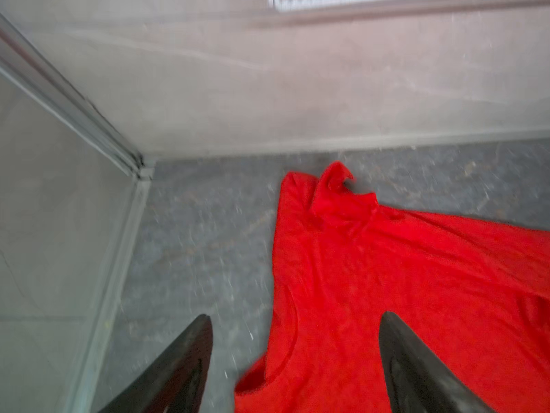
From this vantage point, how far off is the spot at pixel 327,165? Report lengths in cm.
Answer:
44.4 cm.
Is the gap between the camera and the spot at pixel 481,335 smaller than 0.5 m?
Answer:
Yes.
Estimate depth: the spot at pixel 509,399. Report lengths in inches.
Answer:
10.7 in.
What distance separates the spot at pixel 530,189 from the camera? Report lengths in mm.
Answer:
368 mm.
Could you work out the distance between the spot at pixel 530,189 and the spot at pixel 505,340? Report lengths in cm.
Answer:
25.5 cm.
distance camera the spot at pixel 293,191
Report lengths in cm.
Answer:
41.0 cm.
